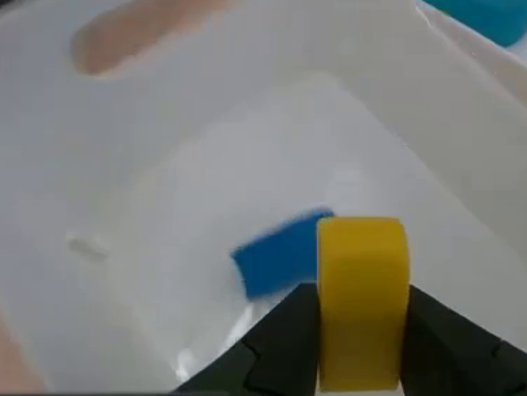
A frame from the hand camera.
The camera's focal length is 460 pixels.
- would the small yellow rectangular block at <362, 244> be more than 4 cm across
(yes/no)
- no
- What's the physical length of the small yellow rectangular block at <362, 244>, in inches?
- around 1.4 in
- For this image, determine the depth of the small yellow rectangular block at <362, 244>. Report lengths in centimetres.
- around 9.1 cm
